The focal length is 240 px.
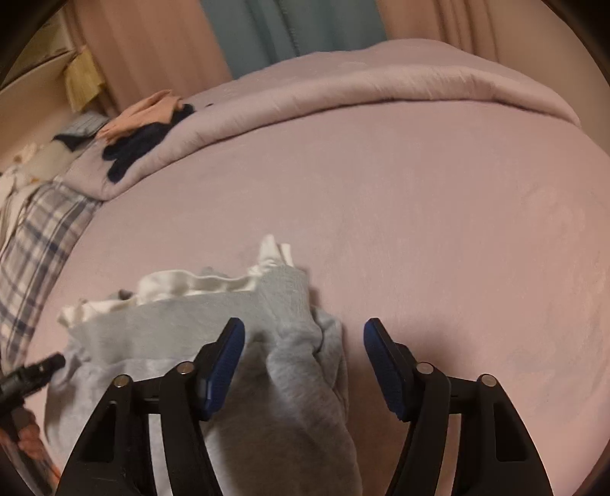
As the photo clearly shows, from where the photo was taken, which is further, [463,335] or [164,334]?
[164,334]

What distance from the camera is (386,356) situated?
8.4 cm

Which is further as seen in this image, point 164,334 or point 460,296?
point 164,334

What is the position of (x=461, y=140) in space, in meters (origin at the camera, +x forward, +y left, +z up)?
(0.245, -0.218, 0.170)

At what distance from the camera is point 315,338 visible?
14.0 cm

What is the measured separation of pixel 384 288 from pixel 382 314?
2.0cm

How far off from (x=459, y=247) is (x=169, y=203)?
429mm

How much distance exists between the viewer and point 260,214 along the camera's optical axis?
25.2 cm

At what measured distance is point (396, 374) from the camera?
73 millimetres

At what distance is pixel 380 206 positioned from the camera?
208 millimetres

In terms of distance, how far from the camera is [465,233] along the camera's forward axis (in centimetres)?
16.2

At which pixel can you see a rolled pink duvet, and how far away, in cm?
[381, 88], 36.2 cm

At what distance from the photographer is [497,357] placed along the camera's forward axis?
0.100m

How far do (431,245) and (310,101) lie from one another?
0.403 metres

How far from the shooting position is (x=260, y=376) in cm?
13.4

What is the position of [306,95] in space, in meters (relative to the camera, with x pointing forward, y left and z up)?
(0.395, -0.003, 0.338)

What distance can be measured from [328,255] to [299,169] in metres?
0.157

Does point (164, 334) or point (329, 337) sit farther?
point (164, 334)
